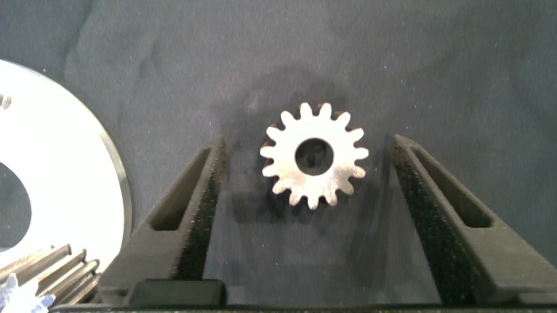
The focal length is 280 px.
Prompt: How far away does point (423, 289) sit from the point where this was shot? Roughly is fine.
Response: Approx. 6 inches

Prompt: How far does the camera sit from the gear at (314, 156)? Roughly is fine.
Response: Approx. 5 inches

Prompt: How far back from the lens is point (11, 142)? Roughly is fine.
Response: Approx. 5 inches

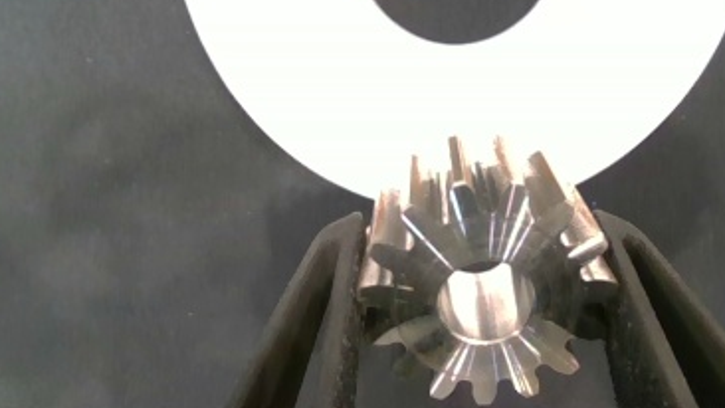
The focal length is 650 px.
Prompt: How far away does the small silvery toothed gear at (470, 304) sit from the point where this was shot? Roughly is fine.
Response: Approx. 4 inches

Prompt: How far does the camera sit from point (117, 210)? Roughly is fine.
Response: Approx. 8 inches

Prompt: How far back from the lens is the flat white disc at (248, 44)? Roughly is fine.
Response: Approx. 7 inches

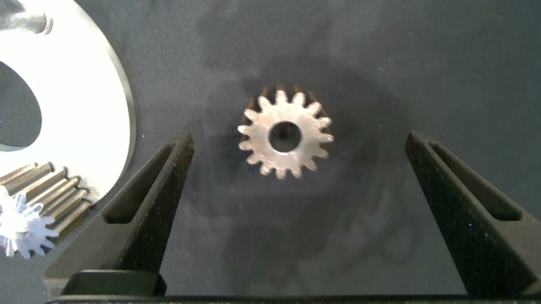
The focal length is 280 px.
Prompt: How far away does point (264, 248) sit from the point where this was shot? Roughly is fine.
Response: Approx. 7 inches

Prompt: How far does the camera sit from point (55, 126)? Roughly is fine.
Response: Approx. 5 inches

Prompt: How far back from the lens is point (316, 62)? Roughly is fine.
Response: Approx. 5 inches

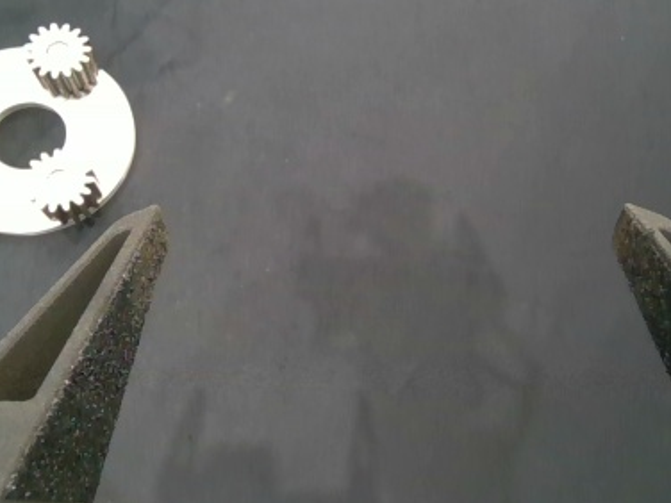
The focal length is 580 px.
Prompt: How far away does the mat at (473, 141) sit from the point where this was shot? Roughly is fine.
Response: Approx. 17 inches

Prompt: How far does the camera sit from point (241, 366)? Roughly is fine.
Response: Approx. 15 inches

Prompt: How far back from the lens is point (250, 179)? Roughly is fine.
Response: Approx. 16 inches

